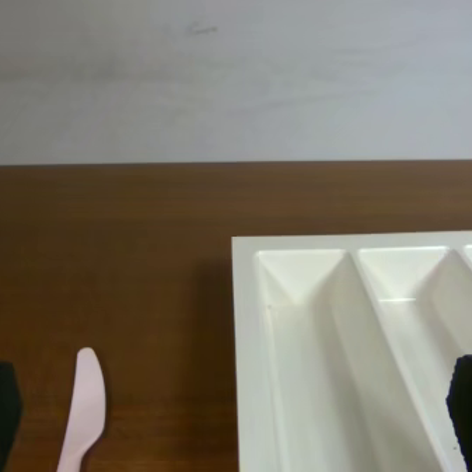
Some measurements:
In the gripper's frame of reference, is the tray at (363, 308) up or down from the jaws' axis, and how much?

Down: 12.1cm

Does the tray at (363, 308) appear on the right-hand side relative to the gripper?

Yes

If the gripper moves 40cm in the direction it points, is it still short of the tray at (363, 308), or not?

No

